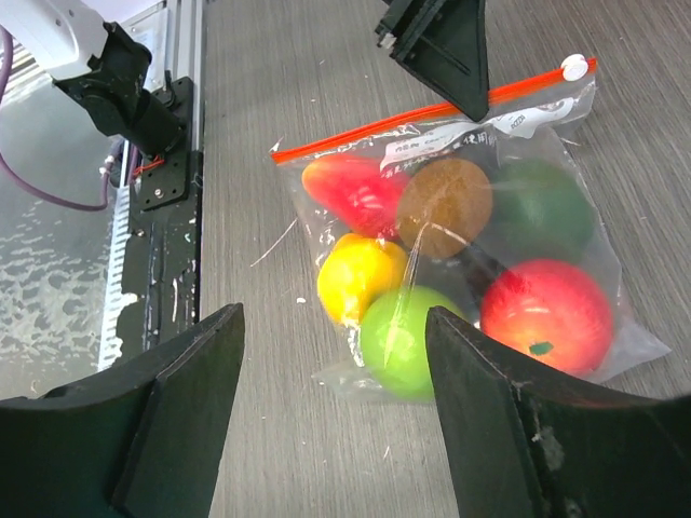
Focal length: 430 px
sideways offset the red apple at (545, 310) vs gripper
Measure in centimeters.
12.6 centimeters right.
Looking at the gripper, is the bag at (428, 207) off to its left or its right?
Right.
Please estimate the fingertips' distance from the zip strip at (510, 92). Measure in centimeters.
25.1 centimeters.
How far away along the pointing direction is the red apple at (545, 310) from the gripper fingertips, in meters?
0.059 meters.
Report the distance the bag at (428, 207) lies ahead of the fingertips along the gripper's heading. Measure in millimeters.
139 millimeters.
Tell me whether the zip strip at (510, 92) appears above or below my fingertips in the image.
Above.
